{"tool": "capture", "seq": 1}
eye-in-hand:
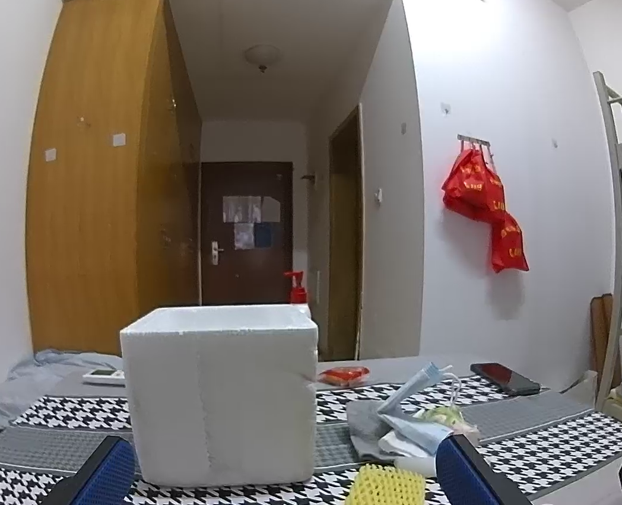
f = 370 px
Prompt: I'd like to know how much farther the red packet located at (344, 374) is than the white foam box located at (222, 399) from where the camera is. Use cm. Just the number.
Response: 31

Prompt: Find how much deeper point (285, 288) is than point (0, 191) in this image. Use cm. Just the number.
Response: 302

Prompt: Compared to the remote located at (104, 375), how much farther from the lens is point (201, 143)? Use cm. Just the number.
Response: 341

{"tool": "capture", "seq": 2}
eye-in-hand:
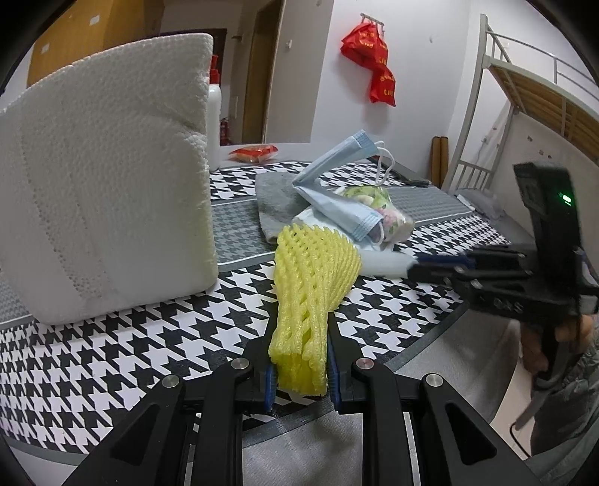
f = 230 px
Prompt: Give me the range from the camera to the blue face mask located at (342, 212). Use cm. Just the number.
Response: 21

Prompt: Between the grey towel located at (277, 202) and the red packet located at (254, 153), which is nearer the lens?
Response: grey towel

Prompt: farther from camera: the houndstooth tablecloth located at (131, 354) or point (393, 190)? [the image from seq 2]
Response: point (393, 190)

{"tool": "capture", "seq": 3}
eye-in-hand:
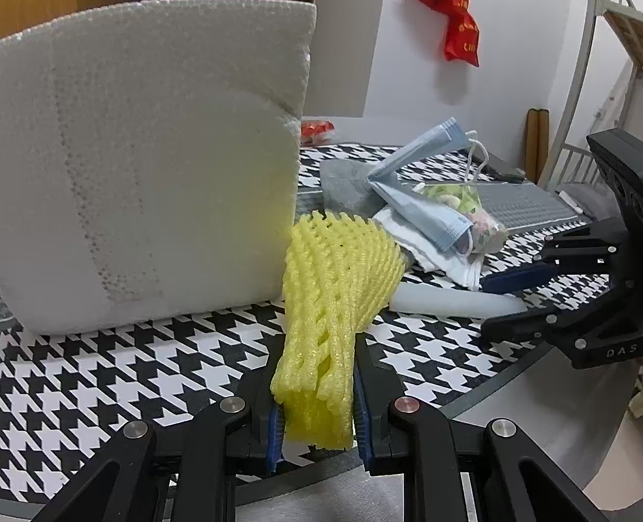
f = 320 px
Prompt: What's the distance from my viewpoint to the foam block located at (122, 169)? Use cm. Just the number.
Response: 11

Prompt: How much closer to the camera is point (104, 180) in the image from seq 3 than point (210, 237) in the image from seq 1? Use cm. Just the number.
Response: 387

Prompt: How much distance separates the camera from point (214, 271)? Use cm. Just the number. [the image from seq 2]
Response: 15

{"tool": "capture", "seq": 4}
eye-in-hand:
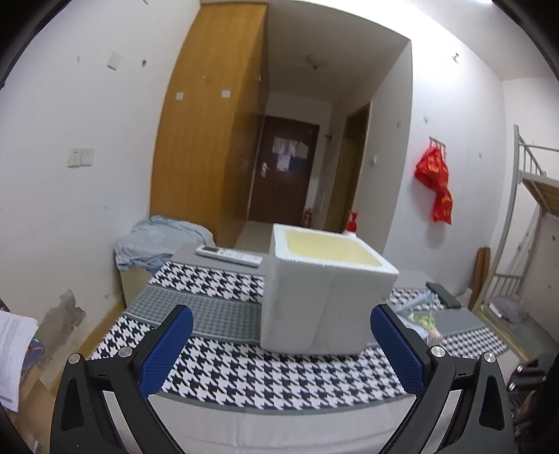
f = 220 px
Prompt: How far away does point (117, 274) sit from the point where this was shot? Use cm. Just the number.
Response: 108

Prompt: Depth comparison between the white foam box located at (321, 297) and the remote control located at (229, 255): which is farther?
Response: remote control

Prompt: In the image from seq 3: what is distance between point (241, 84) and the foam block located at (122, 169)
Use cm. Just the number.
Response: 6

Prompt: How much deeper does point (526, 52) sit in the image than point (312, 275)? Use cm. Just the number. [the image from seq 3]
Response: 129

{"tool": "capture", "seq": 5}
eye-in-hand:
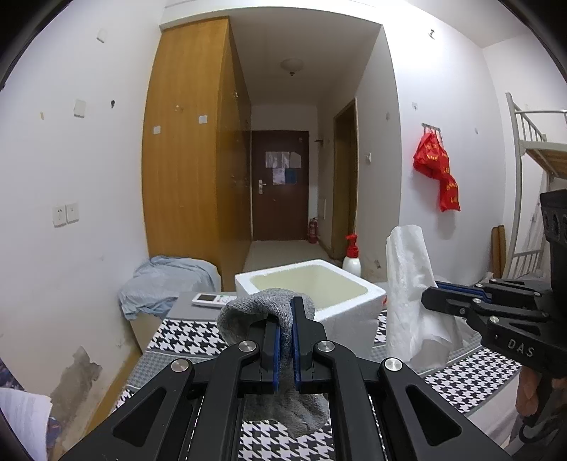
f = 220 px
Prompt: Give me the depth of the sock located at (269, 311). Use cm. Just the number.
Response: 10

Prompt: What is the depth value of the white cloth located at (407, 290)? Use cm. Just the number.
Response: 15

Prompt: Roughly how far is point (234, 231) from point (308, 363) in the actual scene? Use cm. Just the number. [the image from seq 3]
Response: 9

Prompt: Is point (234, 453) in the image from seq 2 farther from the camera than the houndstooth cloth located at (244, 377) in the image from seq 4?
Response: no

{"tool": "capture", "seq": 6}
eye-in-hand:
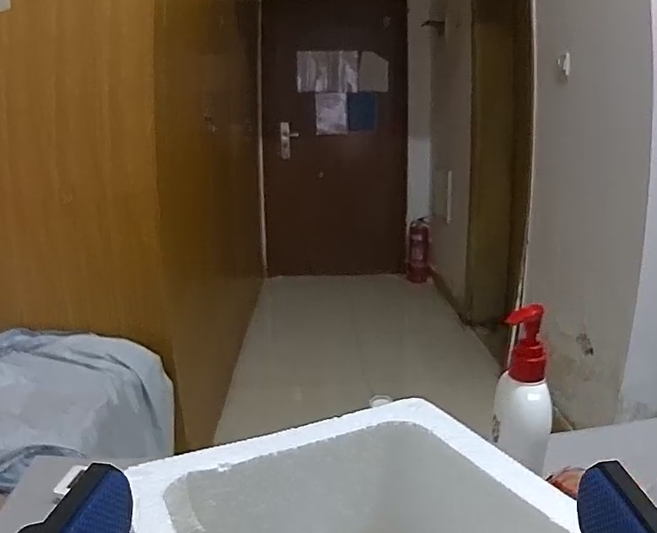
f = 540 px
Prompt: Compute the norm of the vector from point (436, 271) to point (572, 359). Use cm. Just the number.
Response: 196

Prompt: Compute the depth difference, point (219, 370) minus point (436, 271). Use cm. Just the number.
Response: -153

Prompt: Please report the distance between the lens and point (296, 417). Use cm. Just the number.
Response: 201

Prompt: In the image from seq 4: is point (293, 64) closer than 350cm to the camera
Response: yes

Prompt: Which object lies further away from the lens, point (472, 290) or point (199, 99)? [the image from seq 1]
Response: point (199, 99)

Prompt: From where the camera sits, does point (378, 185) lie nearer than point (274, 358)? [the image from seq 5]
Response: no

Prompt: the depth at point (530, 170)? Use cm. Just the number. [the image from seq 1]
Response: 174

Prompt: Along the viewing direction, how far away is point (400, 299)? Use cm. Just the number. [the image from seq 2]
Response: 18

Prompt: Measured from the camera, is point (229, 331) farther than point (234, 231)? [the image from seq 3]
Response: yes

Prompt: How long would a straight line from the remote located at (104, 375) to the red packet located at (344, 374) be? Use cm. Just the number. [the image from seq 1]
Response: 45

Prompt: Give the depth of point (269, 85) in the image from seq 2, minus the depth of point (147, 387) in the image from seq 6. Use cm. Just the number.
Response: 33

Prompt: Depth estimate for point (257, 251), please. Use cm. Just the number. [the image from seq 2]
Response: 20

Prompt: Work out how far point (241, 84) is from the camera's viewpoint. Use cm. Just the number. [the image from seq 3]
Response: 11

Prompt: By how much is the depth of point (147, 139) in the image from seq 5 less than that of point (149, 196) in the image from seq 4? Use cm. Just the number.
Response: 20

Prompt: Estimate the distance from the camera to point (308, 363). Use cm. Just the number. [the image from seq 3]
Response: 8

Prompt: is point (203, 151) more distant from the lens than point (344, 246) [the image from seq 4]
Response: yes

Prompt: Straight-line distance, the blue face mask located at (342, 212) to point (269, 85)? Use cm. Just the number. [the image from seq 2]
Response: 208

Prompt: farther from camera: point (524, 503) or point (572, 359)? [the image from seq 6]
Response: point (572, 359)

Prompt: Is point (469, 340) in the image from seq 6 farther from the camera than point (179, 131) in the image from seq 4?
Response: yes

